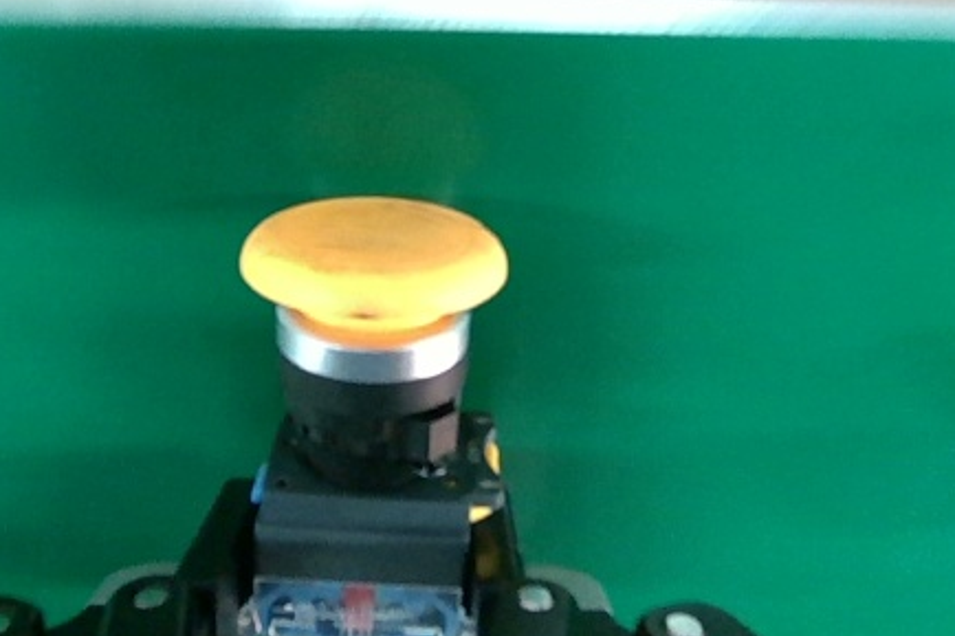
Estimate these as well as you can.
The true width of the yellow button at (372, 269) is 4.0 cm.
